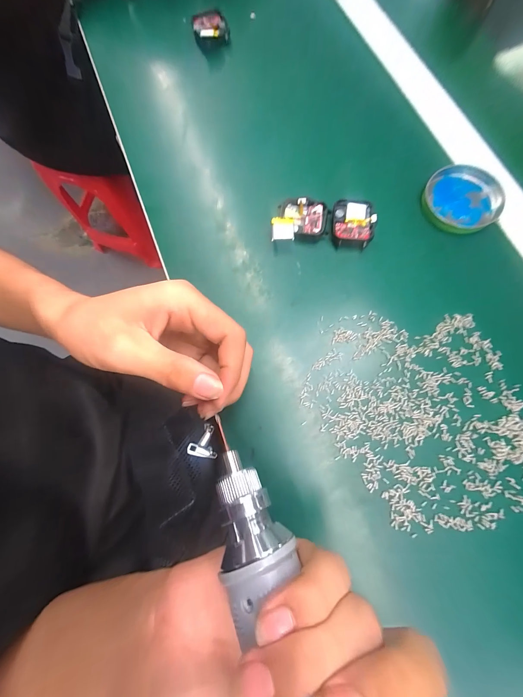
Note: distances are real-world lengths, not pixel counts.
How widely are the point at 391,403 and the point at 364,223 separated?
159 mm

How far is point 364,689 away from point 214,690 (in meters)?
0.06

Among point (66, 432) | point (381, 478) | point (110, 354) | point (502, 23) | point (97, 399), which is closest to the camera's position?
point (110, 354)

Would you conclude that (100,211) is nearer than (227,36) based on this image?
No

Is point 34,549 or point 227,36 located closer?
point 34,549

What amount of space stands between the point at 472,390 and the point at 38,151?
2.951 feet

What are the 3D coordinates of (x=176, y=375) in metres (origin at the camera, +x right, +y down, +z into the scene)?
(-0.047, 0.015, 0.143)

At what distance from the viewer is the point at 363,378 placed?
21.3 cm

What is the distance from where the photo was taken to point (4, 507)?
204 mm

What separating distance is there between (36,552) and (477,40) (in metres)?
1.77

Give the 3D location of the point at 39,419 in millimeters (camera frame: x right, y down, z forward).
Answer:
(-217, 69, 257)

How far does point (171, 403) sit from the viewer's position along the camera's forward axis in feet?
1.09

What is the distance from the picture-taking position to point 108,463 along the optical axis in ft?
0.97

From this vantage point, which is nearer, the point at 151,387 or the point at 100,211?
the point at 151,387

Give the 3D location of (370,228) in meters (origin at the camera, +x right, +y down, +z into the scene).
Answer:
(0.098, -0.108, 0.235)

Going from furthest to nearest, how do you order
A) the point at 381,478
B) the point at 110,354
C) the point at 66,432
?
the point at 66,432 → the point at 381,478 → the point at 110,354

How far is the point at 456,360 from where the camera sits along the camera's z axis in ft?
0.70

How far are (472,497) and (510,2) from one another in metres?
1.52

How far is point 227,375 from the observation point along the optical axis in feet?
0.48

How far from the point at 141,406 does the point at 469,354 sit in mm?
345

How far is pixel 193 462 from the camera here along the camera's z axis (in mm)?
311

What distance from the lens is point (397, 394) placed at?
208 mm

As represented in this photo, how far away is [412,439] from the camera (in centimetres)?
20.1
